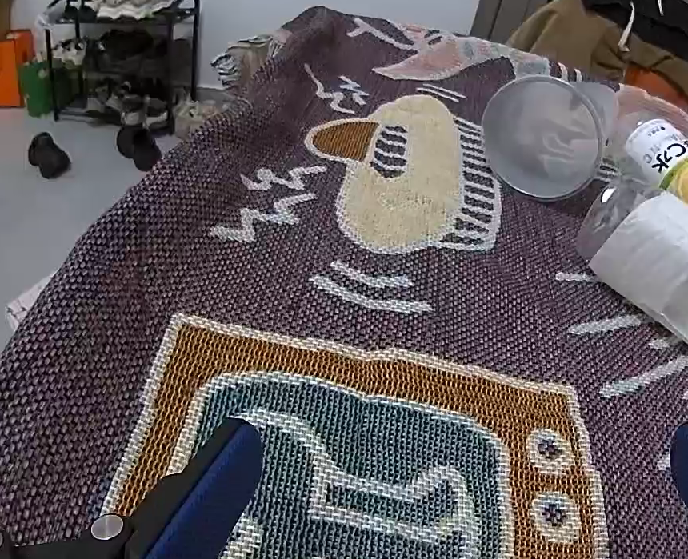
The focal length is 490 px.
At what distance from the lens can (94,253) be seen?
18.8cm

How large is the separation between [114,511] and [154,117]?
1781mm

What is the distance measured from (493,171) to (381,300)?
0.511 feet

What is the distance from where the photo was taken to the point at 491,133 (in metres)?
0.320

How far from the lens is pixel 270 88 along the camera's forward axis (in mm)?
314

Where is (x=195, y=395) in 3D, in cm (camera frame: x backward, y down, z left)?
(-18.4, 4.4, 6.0)

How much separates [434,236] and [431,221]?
1.2 cm

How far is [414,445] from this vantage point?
18.0cm

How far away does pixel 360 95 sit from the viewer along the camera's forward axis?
39.8 cm

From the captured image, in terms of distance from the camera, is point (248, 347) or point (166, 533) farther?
point (248, 347)

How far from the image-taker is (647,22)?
845mm

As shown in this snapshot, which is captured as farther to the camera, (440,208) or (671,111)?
(671,111)

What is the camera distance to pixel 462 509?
0.162 m

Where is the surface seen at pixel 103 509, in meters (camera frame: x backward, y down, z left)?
(-0.141, 0.075, 0.087)

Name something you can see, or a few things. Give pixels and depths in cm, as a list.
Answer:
- jacket (642,49): 87.6 cm
- white label (668,267): 21.3 cm
- patterned cloth (380,363): 20.6 cm

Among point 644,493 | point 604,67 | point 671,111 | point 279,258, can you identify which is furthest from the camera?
point 604,67

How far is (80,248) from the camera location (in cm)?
18.5

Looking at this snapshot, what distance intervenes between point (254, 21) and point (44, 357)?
1804 millimetres
